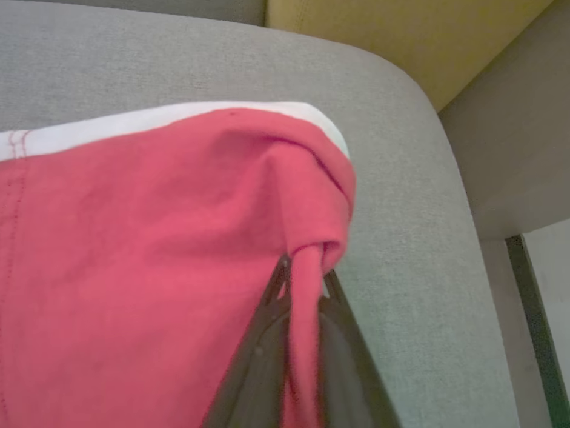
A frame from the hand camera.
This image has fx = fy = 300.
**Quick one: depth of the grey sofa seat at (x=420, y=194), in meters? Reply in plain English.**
Looking through the camera, the grey sofa seat at (x=420, y=194) is about 0.241 m away.

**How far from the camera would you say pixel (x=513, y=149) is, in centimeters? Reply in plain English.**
The range from the camera to pixel (x=513, y=149) is 39.9 cm.

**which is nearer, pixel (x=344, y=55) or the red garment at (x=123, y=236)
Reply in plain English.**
Looking at pixel (x=344, y=55) and the red garment at (x=123, y=236), what sits nearer the lens is the red garment at (x=123, y=236).

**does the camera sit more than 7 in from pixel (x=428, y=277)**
Yes

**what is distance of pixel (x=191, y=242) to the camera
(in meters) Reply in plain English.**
In camera coordinates, pixel (x=191, y=242) has a depth of 0.149 m.

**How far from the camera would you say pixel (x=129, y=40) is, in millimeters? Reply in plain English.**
Along the camera's viewing axis, pixel (x=129, y=40) is 237 mm out.

